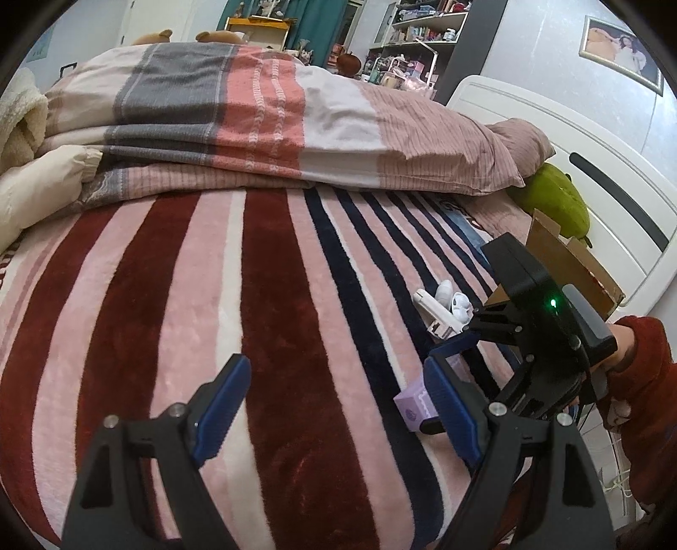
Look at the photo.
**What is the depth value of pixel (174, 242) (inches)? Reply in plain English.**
I'd estimate 10.6 in.

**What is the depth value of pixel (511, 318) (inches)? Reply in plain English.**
I'd estimate 7.9 in.

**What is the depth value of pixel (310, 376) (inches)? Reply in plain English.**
I'd estimate 8.3 in.

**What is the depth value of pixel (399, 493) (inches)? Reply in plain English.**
I'd estimate 6.0 in.

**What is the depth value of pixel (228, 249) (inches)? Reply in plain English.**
I'd estimate 11.5 in.

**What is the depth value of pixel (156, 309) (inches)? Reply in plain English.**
I'd estimate 8.0 in.

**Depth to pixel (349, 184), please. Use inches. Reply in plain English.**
Approximately 19.0 in.

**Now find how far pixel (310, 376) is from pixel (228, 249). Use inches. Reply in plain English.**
That's roughly 7.2 in.

